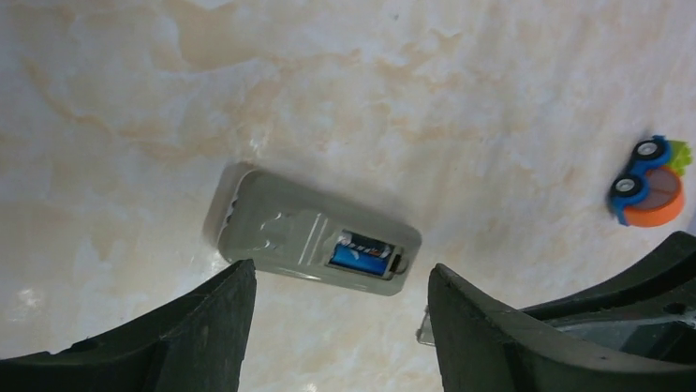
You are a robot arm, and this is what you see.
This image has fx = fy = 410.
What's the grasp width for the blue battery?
I'd put it at 2.0 centimetres.
